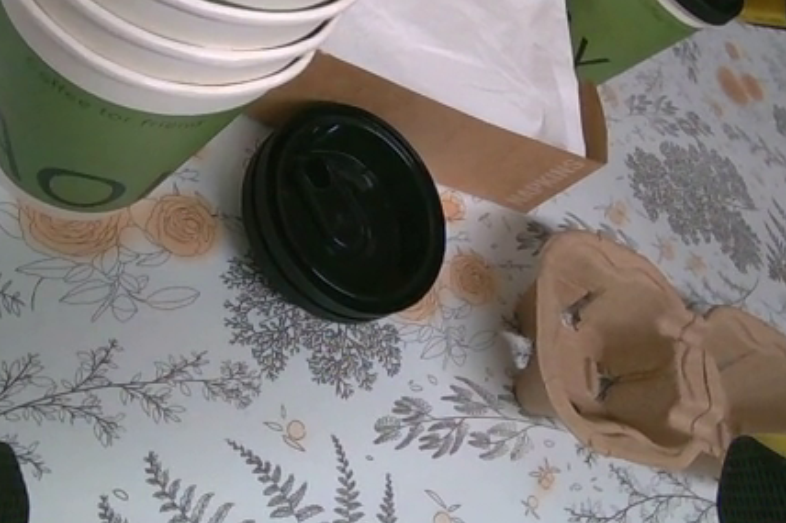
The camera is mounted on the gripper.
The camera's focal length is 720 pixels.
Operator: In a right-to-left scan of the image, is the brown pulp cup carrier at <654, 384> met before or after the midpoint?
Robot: Before
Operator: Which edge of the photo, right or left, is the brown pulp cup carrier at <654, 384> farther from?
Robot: Left
